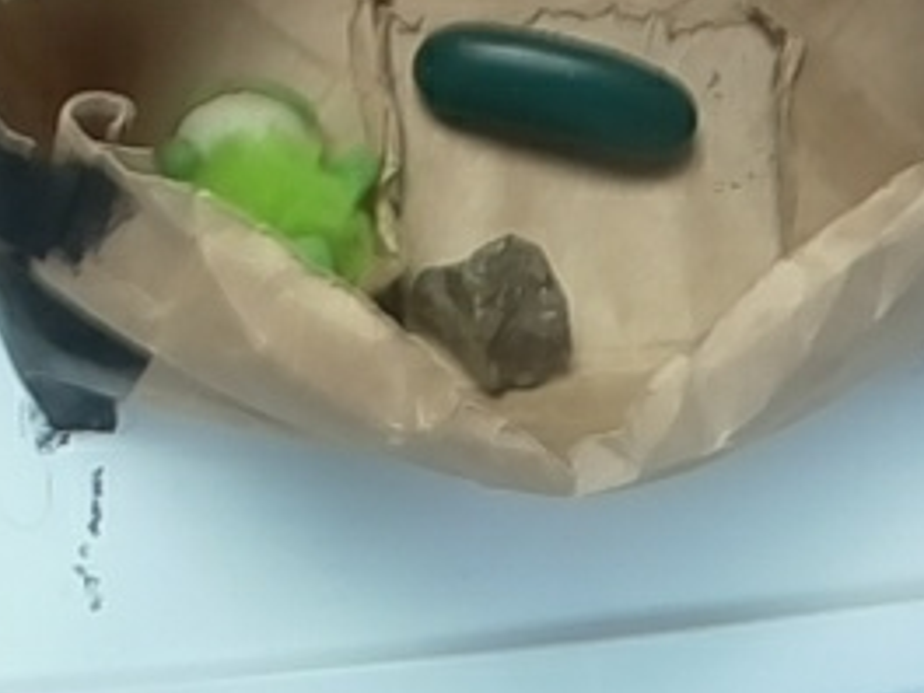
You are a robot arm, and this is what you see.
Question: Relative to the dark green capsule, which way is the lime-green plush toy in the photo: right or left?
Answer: left

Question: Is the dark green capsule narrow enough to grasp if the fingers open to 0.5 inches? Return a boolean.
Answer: false

